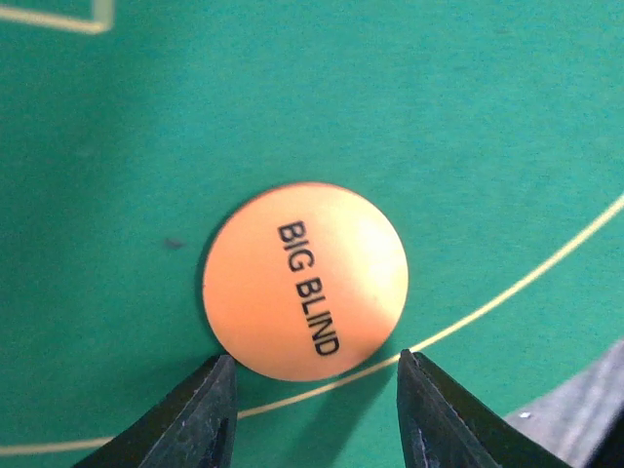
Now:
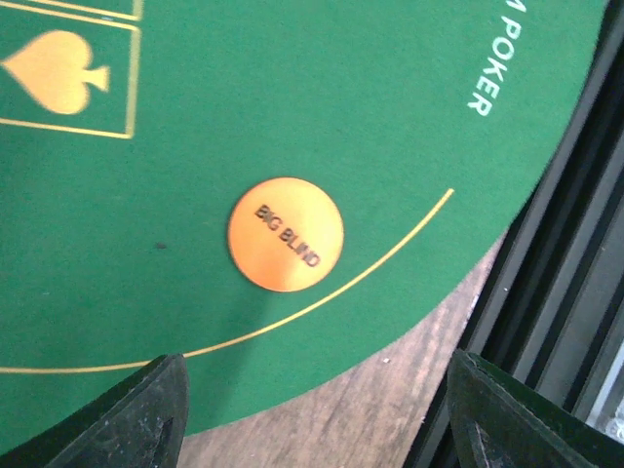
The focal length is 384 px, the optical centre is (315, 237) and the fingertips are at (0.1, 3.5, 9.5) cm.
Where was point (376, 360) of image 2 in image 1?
[511, 415]
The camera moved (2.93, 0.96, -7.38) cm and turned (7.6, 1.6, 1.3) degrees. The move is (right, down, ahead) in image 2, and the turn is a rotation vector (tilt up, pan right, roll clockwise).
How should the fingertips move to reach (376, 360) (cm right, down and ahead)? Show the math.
Same point in image 1: (511, 415)
Lens distortion: small
Without the rotation = (511, 415) rotated by (-7.6, -1.6, -1.3) degrees = (516, 473)
Parallax in x = 516 - 376 = 140 px
Pixels from centre = 516 - 315 = 201 px
Depth = (focal length * move right - pixels from centre * move ahead) / parallax = (384 * 2.93 - 201 * (-7.38)) / 140 = (1125.12 - (-1483.38)) / 140 = 2608.5 / 140 = 18.6 cm
Right of the camera = (x - centre x) * depth / focal length = (376 - 315) * 18.6 / 384 = 3.0 cm
Down from the camera = (y - centre y) * depth / focal length = (360 - 237) * 18.6 / 384 = 6.0 cm
From the fingertips = (right, down, depth) - fingertips = (3.0, 6.0, 18.6) - (0.1, 3.5, 9.5) = (2.9, 2.5, 9.1) cm
Between the fingers? no
